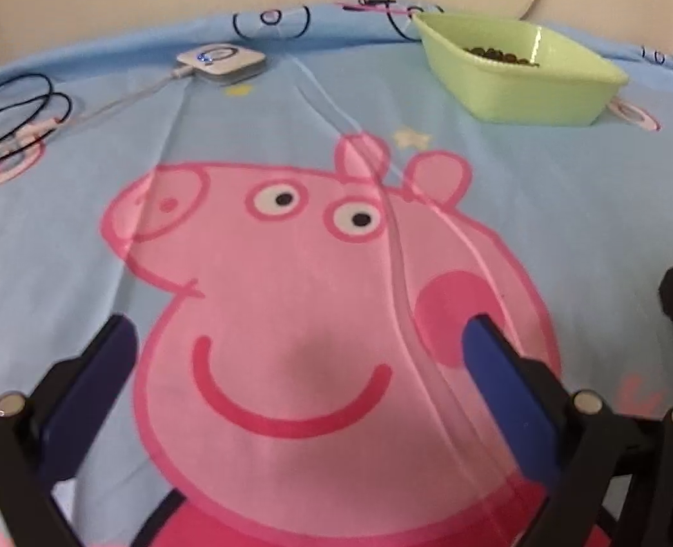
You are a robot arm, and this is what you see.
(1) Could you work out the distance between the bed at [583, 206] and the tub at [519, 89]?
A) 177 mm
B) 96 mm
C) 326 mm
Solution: B) 96 mm
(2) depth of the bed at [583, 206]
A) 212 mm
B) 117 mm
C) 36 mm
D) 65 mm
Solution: A) 212 mm
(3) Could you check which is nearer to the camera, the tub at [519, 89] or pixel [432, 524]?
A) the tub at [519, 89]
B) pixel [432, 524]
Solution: B) pixel [432, 524]
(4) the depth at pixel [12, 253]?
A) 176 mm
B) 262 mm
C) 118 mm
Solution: A) 176 mm
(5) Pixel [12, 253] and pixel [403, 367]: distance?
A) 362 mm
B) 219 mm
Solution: B) 219 mm
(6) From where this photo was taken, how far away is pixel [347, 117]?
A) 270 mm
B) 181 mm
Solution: A) 270 mm
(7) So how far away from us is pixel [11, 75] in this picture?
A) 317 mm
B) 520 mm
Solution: A) 317 mm
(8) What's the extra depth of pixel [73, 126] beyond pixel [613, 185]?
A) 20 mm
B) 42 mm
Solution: B) 42 mm
